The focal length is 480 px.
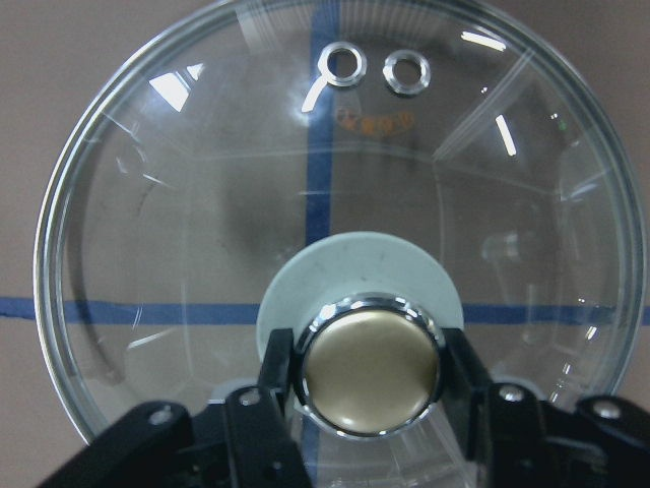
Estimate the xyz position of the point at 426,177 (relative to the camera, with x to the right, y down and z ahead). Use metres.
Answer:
(0.040, -0.028, 0.203)

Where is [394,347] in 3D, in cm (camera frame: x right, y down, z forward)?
(1.7, 2.9, 13.2)

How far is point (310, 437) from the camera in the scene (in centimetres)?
21.8

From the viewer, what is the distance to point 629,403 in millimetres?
104

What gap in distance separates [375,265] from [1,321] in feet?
0.574

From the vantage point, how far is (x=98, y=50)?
18.6 centimetres

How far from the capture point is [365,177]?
0.201 m

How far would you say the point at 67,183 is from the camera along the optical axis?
7.64 inches

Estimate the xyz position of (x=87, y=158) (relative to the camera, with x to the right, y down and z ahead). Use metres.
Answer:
(-0.101, -0.035, 0.196)

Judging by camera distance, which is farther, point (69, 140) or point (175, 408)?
point (69, 140)

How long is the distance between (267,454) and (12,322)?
0.183m

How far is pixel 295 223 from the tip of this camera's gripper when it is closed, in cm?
7.4

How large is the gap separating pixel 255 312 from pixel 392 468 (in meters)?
0.096

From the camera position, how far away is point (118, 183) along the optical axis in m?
0.199

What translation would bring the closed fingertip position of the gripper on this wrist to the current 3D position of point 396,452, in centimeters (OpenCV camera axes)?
(1.8, 5.8, 5.9)

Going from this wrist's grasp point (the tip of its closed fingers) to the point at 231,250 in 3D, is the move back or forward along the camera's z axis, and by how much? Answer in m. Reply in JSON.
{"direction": "forward", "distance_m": 0.052}

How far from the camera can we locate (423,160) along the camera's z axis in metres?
0.201

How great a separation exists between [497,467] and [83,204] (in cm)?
18.7

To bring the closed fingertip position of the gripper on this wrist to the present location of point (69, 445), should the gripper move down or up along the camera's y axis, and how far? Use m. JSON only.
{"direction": "down", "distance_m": 0.060}

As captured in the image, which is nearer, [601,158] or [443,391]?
[443,391]

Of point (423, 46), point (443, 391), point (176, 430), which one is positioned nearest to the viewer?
point (176, 430)

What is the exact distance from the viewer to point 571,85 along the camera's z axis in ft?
0.613

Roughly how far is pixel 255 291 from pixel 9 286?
10.6cm

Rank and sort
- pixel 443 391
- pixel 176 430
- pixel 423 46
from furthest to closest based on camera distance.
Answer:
1. pixel 423 46
2. pixel 443 391
3. pixel 176 430

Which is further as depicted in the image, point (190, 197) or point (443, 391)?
point (190, 197)

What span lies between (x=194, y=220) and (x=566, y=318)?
17.9 centimetres

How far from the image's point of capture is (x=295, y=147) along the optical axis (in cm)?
19.6
